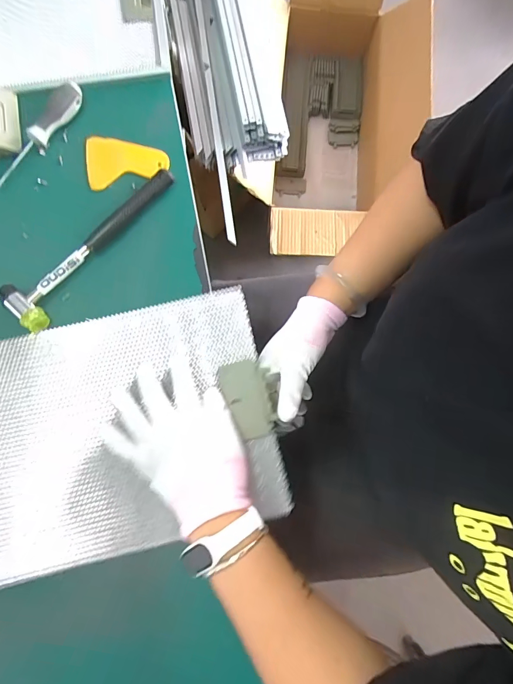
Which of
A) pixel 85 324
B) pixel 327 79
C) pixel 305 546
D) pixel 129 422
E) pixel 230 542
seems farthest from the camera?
pixel 327 79

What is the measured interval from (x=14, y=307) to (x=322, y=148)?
978 millimetres

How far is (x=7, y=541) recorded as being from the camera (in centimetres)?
36.6

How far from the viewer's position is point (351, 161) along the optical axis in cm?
107.3

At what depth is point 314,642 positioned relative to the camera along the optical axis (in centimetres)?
27.4

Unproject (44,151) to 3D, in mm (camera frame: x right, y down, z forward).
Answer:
(-266, -238, 453)

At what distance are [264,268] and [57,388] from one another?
0.965 meters

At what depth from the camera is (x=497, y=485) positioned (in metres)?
0.214

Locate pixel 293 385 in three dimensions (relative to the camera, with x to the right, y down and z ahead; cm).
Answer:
(3.8, 4.5, 37.6)

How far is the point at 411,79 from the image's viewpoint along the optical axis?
1.078 m

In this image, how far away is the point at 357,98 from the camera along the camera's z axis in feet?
3.528

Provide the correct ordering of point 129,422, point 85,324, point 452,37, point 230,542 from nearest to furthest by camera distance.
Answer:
point 230,542
point 129,422
point 85,324
point 452,37

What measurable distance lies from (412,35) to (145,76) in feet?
3.022

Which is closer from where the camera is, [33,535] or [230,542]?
[230,542]

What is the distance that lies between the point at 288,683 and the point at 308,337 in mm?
284

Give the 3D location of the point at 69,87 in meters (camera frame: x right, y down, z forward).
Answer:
(-0.231, -0.314, 0.445)

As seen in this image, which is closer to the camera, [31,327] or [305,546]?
[31,327]

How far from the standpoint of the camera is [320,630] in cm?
28.2

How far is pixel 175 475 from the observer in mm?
348

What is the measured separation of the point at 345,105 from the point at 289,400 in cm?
104.3

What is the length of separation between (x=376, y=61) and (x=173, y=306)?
3.618 ft

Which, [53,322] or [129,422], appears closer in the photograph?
[129,422]

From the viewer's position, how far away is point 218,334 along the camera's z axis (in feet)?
1.362
